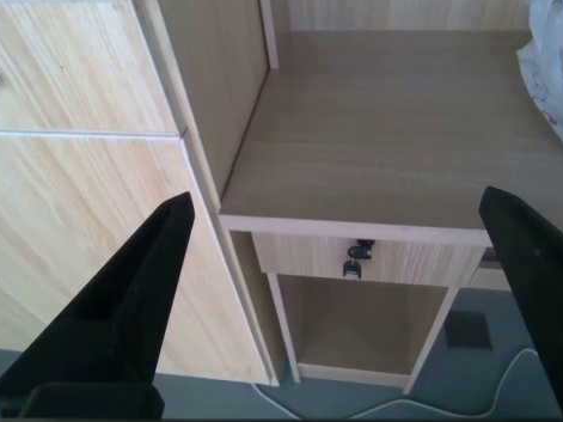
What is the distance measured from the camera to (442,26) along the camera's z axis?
0.672 metres

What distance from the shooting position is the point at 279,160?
49.9cm

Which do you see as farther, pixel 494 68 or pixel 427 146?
pixel 494 68

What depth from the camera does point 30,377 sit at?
71 mm

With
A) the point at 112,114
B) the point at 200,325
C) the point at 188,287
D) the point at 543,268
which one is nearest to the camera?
the point at 543,268

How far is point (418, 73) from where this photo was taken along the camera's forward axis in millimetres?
602

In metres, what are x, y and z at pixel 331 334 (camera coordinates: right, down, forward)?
(0.122, 0.293, 0.916)

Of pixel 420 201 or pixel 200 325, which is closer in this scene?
pixel 420 201

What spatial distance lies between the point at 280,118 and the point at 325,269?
0.219m

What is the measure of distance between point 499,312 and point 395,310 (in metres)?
0.309

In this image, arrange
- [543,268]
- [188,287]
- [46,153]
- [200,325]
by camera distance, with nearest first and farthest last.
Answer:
[543,268]
[46,153]
[188,287]
[200,325]

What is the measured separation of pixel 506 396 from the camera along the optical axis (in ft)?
2.935

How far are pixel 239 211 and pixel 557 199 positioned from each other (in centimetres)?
35.9

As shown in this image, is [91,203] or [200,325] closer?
[91,203]

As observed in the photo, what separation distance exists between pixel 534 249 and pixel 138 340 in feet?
0.324

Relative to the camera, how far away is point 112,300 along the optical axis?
0.089m

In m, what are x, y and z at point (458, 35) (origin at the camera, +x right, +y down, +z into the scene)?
(0.308, -0.305, 0.669)

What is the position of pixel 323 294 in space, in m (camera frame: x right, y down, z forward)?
(0.109, 0.212, 0.976)

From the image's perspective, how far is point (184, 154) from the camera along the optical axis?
1.264 feet

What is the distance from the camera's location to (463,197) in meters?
0.435

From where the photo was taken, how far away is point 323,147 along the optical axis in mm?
508

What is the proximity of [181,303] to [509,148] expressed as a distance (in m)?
0.525

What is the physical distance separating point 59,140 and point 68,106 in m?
0.048
